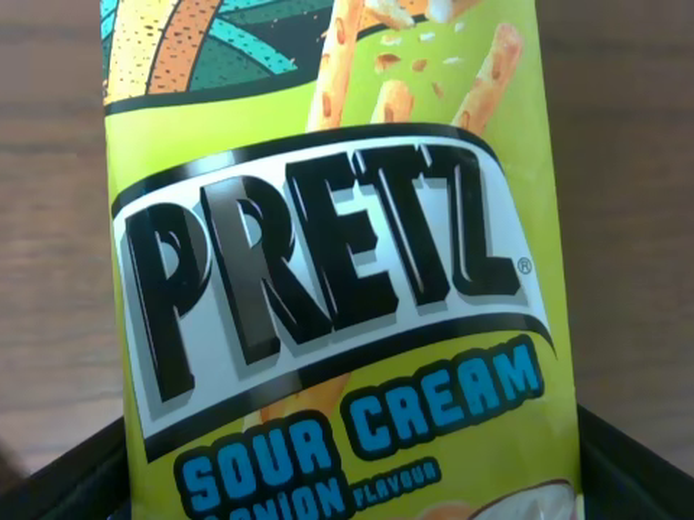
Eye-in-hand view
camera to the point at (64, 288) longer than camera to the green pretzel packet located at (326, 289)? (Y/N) Y.
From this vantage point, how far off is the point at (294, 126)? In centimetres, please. 7.3 centimetres.
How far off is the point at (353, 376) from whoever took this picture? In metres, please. Around 0.068 metres.
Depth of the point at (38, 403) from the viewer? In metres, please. It's about 0.117 metres away.
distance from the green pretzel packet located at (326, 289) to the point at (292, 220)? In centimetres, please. Around 1.2 centimetres.
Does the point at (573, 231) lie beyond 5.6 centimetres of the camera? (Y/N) Y.
